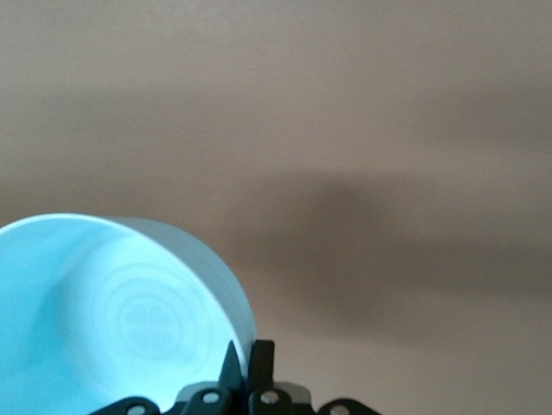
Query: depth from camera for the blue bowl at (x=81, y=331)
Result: 19.2 centimeters.
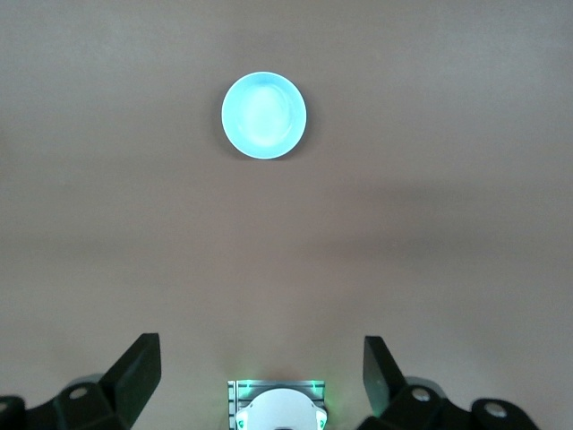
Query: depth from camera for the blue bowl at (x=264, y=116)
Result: 53.3 centimeters.
